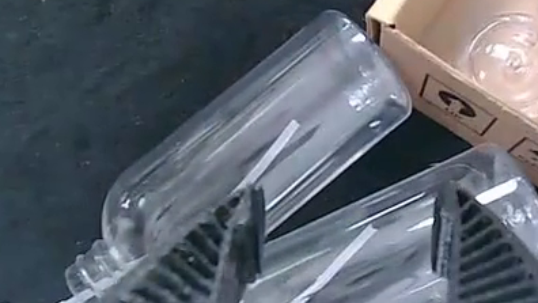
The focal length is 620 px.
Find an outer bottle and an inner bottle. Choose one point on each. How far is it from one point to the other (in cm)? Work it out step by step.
Outer bottle: pixel (252, 137), depth ≈ 20.7 cm
Inner bottle: pixel (367, 275), depth ≈ 19.0 cm
Difference across the image ≈ 5.6 cm
Depth difference = 20.7 - 19.0 = 1.7 cm
Straight-line distance = √(difference across the image² + depth difference²) = √(5.6² + 1.7²) = 5.9 cm
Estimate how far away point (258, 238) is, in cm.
12.8
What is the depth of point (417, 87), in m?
0.209
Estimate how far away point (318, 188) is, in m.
0.214
